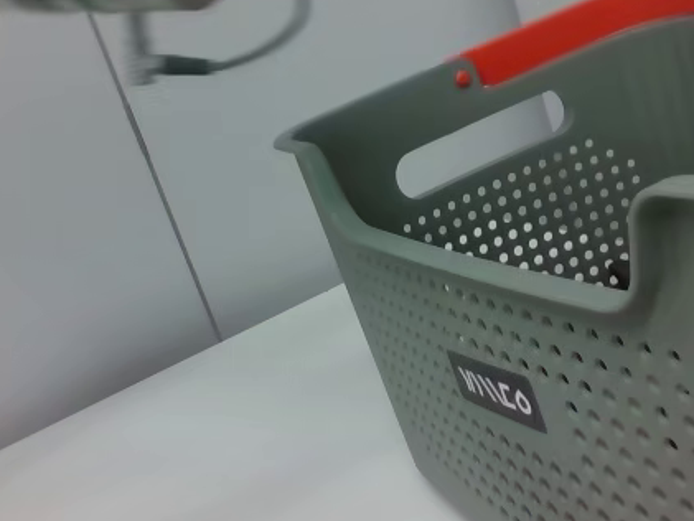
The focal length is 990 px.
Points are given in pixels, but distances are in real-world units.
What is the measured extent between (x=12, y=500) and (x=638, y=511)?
1.596 feet

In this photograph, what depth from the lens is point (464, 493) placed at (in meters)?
0.47

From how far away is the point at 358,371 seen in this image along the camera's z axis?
0.69 metres

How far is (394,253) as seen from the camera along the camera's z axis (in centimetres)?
39.3

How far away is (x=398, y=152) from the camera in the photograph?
0.54 m

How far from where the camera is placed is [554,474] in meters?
0.37

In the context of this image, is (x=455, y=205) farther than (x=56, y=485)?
No

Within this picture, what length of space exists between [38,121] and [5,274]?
0.416 ft

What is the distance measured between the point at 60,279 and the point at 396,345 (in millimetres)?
437

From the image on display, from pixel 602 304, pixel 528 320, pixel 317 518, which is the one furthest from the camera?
pixel 317 518

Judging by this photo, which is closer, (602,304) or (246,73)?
(602,304)

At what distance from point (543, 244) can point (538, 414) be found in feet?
0.80

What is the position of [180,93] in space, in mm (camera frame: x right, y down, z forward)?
(-139, -140, 824)

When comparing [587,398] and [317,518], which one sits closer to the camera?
[587,398]

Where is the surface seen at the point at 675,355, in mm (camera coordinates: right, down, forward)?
(88, 25, 280)

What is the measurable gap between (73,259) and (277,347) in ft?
0.62

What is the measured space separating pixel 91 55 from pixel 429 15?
0.30 meters

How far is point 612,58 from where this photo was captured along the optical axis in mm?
580

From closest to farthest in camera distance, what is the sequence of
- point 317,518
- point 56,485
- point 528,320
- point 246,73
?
point 528,320 → point 317,518 → point 56,485 → point 246,73

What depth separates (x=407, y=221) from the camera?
550mm

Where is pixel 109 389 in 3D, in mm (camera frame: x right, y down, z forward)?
(-202, 110, 848)

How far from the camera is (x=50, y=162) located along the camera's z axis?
792 mm

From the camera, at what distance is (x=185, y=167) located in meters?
0.84
